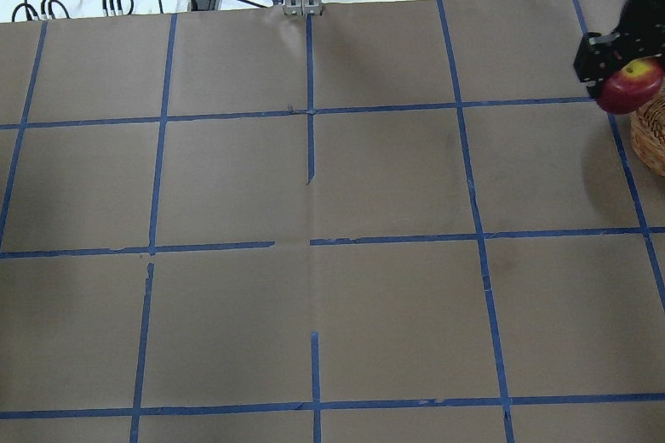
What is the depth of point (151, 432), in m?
0.782
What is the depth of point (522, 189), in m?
0.903
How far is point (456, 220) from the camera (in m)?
0.885
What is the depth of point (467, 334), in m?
0.815
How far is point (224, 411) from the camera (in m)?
0.790
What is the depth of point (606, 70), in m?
0.715
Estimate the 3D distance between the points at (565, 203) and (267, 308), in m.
0.470
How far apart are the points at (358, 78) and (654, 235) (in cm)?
51.3
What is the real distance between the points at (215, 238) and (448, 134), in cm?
40.3
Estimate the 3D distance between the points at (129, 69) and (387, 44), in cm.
45.3
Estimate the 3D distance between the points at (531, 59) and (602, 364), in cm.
51.5
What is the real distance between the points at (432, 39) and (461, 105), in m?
0.146
